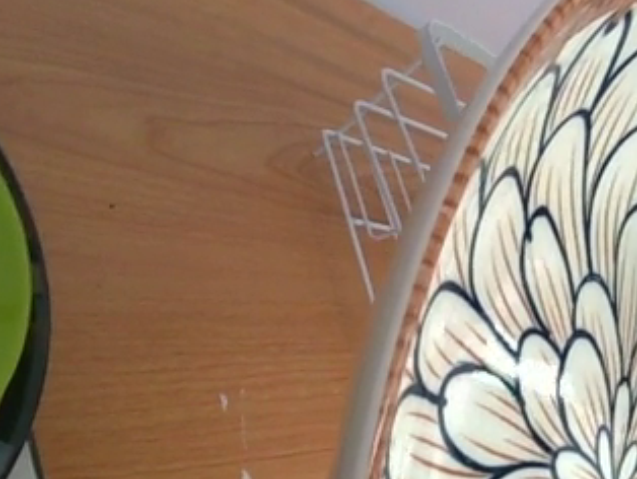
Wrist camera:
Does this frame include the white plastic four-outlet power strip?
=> no
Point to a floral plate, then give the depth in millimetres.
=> x=629, y=408, 168 millimetres
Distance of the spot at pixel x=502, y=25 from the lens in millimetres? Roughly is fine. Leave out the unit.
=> 804
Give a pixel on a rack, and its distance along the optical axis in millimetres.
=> x=378, y=165, 530 millimetres
